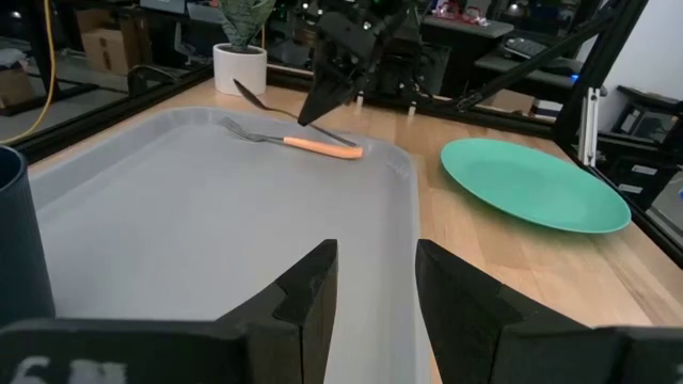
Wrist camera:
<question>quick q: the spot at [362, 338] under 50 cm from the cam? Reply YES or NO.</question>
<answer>YES.</answer>
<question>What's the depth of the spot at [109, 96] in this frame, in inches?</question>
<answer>102.2 in.</answer>
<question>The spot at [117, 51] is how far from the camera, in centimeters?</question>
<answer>263.8 cm.</answer>
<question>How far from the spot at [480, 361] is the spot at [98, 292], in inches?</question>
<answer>10.6 in.</answer>
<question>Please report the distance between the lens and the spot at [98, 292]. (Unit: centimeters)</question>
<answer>24.1 cm.</answer>
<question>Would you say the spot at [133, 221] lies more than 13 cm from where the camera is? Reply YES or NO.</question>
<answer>YES.</answer>
